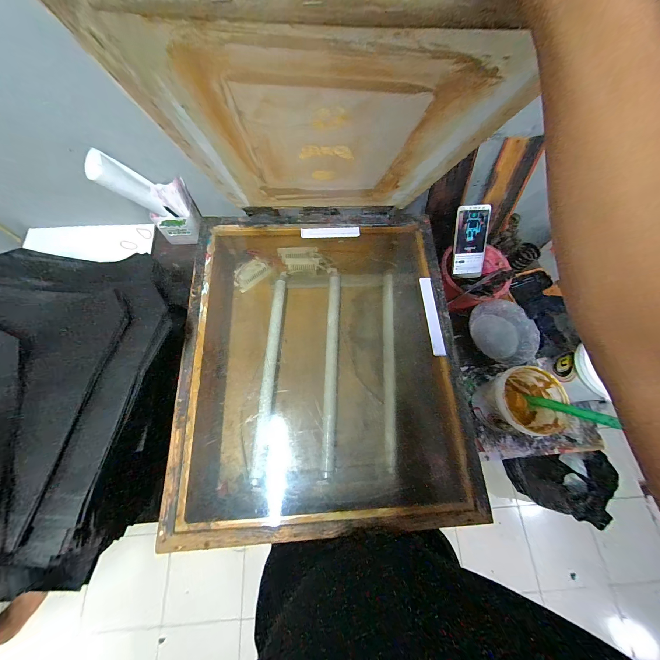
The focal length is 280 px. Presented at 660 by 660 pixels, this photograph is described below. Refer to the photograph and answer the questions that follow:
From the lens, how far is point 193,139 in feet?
0.996

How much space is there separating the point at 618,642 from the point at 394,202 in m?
1.846

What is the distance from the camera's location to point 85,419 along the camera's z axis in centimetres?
36.3

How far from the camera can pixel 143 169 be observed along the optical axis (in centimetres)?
78.5

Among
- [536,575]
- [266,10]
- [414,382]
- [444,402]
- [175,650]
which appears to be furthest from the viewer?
[536,575]

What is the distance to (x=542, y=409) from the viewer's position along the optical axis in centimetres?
54.9

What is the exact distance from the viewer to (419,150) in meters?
0.343

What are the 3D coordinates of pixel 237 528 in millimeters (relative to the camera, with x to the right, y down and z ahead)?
(-139, 298, 417)

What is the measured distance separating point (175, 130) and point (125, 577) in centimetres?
159.2

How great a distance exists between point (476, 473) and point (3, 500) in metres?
0.618

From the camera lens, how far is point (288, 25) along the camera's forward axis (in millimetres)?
171

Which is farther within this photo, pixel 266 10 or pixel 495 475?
pixel 495 475

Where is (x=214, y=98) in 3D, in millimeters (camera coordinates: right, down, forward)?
(-99, -197, 237)

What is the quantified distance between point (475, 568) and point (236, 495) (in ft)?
4.271

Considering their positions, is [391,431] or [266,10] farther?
[391,431]

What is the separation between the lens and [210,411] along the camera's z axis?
578 mm

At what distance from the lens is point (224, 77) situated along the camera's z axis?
8.44 inches

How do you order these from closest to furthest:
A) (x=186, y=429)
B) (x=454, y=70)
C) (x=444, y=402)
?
1. (x=454, y=70)
2. (x=186, y=429)
3. (x=444, y=402)

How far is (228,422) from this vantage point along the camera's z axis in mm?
586

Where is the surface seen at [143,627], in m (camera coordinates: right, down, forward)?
(-0.716, 1.141, 1.065)

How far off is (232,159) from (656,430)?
470 millimetres

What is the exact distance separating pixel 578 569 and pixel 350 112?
167.8cm

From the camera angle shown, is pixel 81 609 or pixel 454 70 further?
pixel 81 609
